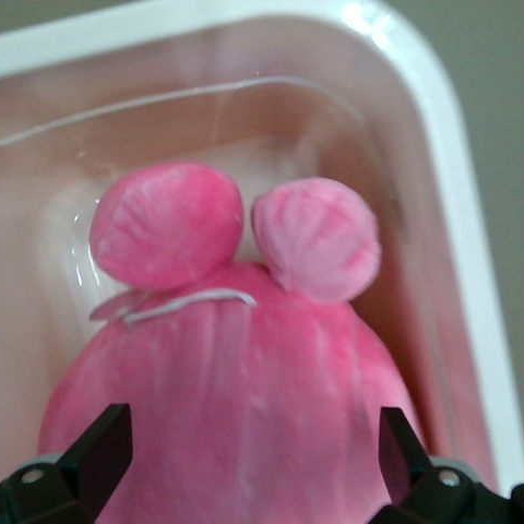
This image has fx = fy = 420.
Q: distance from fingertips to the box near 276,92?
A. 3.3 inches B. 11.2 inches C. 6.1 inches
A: C
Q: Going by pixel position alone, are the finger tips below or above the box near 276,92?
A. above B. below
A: B
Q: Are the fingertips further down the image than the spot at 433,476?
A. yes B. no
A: B
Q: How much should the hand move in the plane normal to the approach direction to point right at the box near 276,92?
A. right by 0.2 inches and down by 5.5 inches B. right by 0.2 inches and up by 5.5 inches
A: B
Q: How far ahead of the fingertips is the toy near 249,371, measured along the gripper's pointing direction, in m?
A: 0.007 meters
